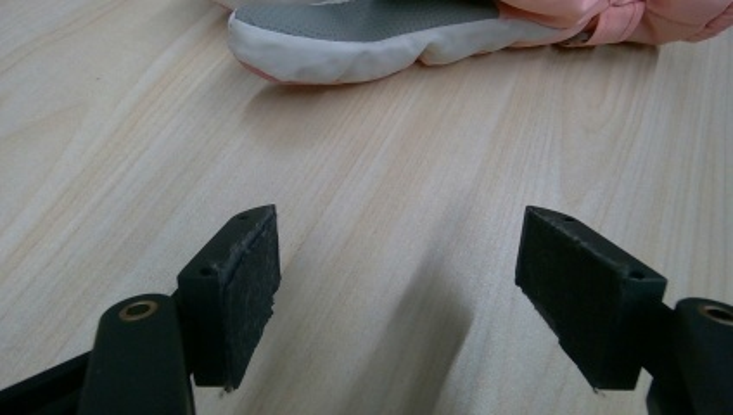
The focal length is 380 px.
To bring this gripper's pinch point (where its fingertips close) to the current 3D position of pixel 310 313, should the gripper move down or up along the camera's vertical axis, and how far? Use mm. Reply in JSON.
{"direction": "down", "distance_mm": 24}

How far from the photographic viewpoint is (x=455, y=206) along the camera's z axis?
13.4 centimetres

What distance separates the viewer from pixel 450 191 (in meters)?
0.136

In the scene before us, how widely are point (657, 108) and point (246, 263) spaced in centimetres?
19.2

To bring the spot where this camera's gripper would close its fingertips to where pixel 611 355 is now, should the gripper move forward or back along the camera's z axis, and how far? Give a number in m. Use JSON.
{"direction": "back", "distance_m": 0.045}

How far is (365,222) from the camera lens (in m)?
0.127

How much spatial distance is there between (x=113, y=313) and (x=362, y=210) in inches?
3.15

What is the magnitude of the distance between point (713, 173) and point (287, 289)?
0.182m

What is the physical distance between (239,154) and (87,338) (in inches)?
2.70

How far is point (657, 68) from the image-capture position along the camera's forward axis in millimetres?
180

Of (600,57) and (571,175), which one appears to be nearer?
(571,175)

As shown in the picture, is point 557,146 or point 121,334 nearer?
point 121,334

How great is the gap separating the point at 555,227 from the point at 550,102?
3.92 inches

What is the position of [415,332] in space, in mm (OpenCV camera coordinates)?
(15, 38, 115)

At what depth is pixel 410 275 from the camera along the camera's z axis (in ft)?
0.400

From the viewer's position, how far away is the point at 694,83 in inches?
7.05

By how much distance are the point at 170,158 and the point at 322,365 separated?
0.083m

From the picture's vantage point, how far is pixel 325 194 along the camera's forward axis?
12.8 cm

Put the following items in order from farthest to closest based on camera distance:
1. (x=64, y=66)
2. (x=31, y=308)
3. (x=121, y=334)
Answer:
(x=64, y=66) > (x=31, y=308) > (x=121, y=334)

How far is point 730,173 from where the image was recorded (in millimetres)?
161

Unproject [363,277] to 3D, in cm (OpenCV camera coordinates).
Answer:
(-0.1, 2.2, 11.9)

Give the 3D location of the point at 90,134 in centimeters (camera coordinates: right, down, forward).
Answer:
(-9.1, -2.4, 12.3)

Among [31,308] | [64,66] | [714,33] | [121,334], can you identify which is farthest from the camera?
[714,33]

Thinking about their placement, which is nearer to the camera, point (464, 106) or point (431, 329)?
point (431, 329)

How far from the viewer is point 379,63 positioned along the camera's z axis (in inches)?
5.32

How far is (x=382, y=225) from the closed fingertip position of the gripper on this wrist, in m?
0.014

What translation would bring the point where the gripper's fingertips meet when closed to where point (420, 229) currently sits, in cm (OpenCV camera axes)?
(0.9, 0.0, 1.5)
